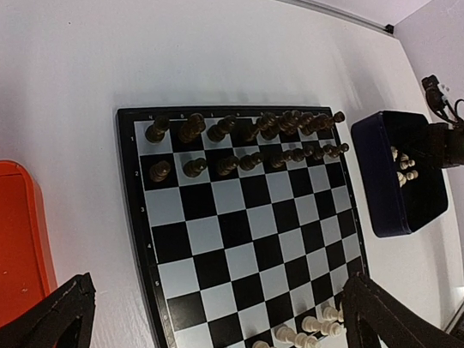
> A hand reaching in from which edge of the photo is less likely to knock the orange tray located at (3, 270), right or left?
right
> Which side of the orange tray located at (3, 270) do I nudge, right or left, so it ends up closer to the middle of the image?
left
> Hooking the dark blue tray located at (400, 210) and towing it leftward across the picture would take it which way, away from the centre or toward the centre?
toward the centre
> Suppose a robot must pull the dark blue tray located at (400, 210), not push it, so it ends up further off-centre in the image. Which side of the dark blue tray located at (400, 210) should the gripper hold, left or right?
right
